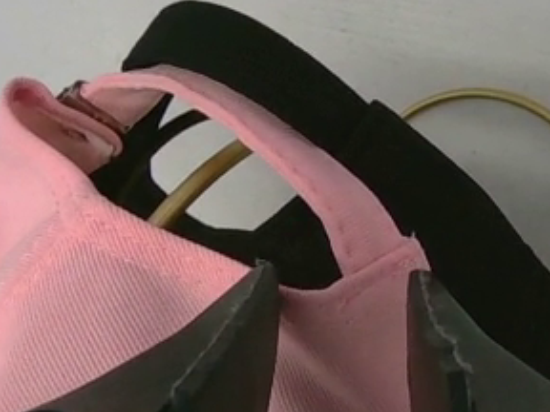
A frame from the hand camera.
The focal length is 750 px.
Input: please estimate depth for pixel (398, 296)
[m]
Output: Estimated at 0.152 m.
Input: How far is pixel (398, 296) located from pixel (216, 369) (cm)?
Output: About 6.3 cm apart.
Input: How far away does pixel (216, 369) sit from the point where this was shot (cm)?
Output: Its depth is about 9.9 cm.
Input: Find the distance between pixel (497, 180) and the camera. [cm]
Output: Maybe 35.6 cm.
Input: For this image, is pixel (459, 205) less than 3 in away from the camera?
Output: no
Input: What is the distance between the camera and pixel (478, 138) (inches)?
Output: Estimated at 14.2 in.
